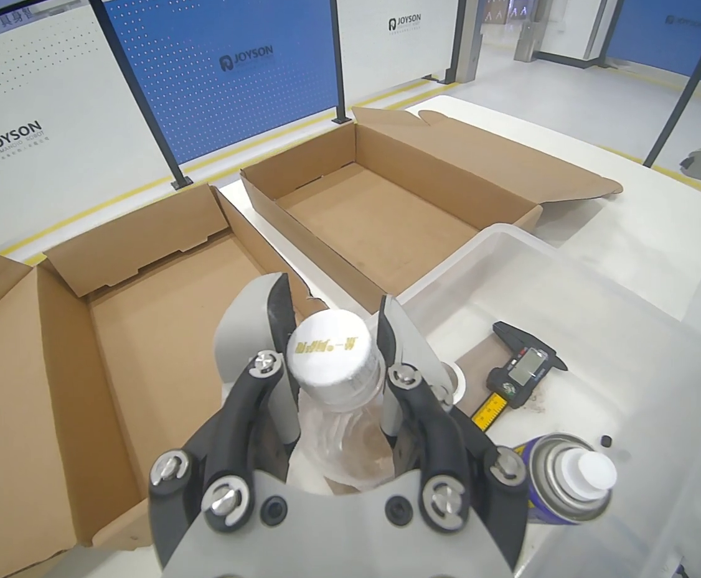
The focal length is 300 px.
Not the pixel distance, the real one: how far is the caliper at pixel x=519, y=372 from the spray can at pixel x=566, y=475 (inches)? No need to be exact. Just about 5 inches.
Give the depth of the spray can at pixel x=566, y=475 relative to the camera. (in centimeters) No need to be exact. Looks like 14 centimeters.
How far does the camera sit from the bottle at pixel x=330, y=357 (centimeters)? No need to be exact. Close to 11 centimeters.
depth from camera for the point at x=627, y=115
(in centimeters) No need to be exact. Looks like 241 centimeters.
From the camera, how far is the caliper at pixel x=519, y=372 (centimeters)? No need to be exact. Roughly 26 centimeters.
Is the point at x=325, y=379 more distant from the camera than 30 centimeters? no
